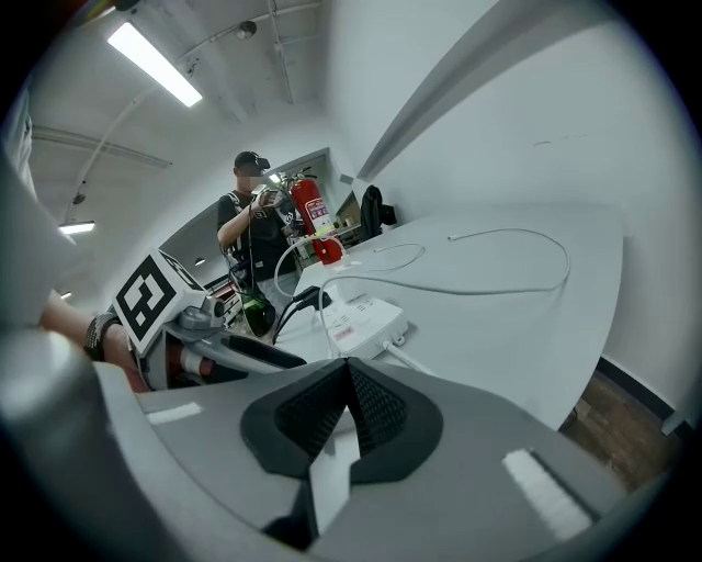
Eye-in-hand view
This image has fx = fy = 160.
Query: Estimate how far from the lens the surface at (394, 338) is.
A: 0.3 feet B: 0.6 feet
Result: B
Query: How much distance lies between the surface at (330, 155) and the surface at (394, 338), point to point?
A: 2.9 feet B: 10.3 feet C: 5.5 feet
Result: B
Query: How much distance separates the camera from the surface at (357, 227)?
A: 13.8 feet B: 22.4 feet
Result: A
Query: camera to the surface at (415, 213) distance pls
A: 24.9 feet B: 8.9 feet C: 14.9 feet D: 5.3 feet
Result: D
Query: how far past the surface at (453, 237) is the surface at (396, 167), depth-wise
A: 5.2 feet B: 3.6 feet
Result: B
Query: Is the camera more than 6 feet away from the surface at (330, 155)?
A: No B: Yes
Result: B
